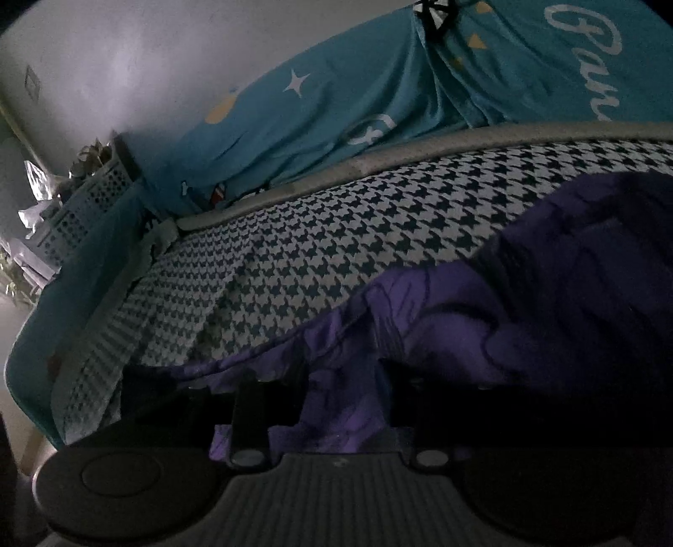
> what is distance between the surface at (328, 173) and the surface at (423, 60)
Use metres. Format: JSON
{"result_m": 0.187}
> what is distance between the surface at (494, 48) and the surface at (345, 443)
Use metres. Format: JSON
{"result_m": 0.353}
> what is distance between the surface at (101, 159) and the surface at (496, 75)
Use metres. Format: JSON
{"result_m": 0.915}
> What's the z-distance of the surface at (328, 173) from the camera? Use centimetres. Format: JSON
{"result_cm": 38.3}
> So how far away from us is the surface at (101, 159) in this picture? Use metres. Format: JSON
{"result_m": 0.618}
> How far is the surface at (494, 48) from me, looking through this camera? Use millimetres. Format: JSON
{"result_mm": 207}
